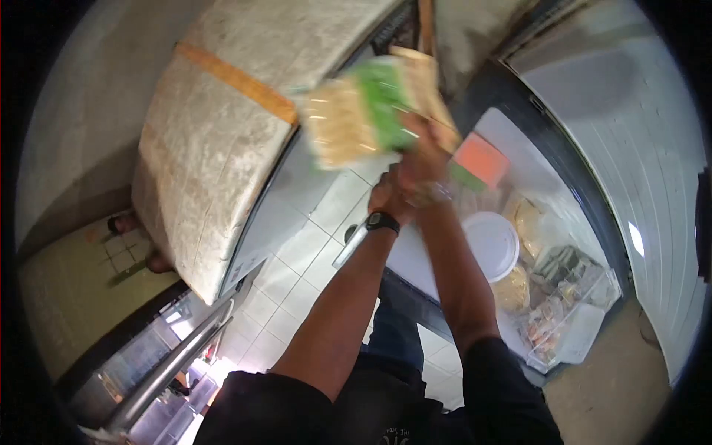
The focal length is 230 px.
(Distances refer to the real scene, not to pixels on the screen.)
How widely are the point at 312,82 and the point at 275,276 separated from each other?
139.7 centimetres

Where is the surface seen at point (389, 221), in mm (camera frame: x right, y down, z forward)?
(51, -5, 445)

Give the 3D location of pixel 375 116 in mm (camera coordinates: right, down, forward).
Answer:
(16, -146, 287)

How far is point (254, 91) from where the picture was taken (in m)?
0.378

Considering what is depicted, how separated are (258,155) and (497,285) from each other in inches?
37.73

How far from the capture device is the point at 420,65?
251 mm

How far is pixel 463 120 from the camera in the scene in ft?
1.421

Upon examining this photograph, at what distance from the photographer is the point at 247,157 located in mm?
424

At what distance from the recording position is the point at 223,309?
50.03 inches

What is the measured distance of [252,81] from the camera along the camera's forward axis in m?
0.370

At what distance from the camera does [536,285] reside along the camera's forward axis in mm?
845

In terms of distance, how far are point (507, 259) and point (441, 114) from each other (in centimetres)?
58.9

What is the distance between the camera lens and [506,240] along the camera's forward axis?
0.662m

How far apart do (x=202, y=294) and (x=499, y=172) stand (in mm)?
1098

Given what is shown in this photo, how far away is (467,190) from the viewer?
0.859 meters

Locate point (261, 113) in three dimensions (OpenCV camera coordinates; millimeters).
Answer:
(-209, -224, 392)
